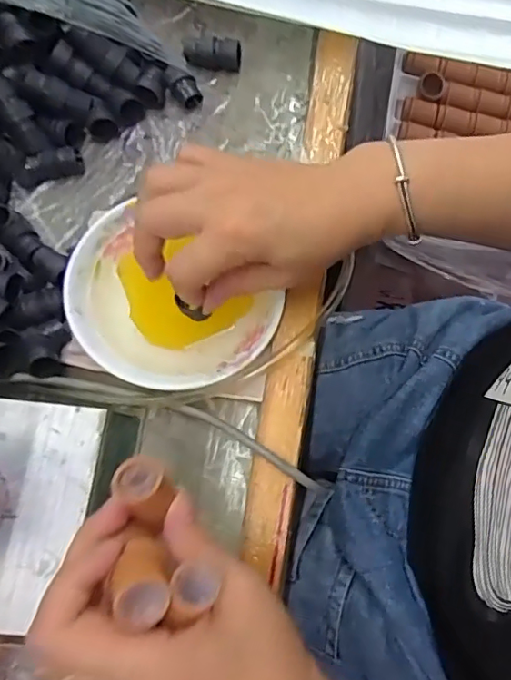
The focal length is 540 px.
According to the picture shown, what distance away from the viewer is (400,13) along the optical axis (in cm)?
40.5

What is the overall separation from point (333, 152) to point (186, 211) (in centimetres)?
14.3

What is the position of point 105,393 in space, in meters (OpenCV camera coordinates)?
(-0.087, 0.036, 0.382)

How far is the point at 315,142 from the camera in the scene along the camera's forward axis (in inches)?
16.01

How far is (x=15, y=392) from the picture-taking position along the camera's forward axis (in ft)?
1.245

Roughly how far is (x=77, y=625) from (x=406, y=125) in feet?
1.656

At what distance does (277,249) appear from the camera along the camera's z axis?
304 millimetres

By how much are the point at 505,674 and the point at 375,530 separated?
16.8 cm

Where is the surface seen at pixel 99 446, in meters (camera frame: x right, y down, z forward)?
(-0.080, 0.062, 0.338)

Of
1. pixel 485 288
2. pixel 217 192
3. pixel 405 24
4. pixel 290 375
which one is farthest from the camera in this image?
pixel 485 288

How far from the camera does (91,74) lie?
0.433 m

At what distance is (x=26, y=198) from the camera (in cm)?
44.2

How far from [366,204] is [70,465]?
0.721ft

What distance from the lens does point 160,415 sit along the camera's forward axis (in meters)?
0.388

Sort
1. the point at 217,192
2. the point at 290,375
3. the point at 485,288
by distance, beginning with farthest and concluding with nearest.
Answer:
the point at 485,288 > the point at 290,375 > the point at 217,192

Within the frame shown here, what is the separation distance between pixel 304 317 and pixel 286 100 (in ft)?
0.610

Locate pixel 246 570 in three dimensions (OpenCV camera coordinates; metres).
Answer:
(0.000, 0.111, 0.264)

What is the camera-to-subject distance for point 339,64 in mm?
419

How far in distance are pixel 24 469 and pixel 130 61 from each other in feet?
0.948

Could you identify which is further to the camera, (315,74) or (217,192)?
(315,74)

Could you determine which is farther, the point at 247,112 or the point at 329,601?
the point at 247,112

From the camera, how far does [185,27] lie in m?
0.470
